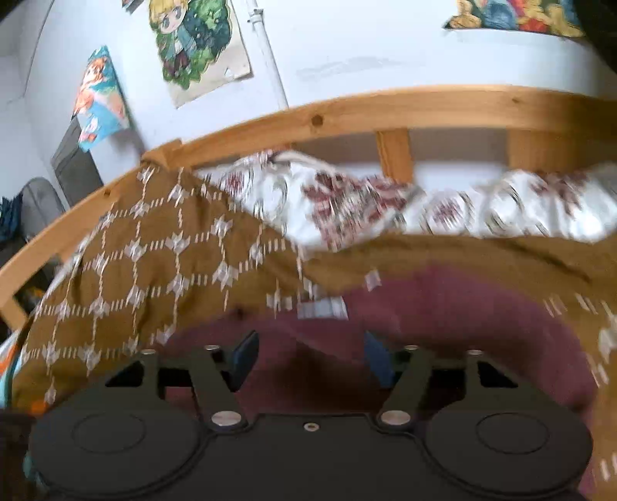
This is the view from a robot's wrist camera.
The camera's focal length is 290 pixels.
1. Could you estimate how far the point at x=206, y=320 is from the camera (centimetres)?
32.0 centimetres
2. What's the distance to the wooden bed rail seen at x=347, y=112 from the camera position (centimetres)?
36.5 centimetres
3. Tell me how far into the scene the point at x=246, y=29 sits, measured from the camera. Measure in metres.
0.386 metres
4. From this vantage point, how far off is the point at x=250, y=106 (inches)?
19.6 inches
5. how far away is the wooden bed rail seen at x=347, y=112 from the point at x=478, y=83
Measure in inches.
8.1 inches
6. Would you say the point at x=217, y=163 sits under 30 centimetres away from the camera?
no
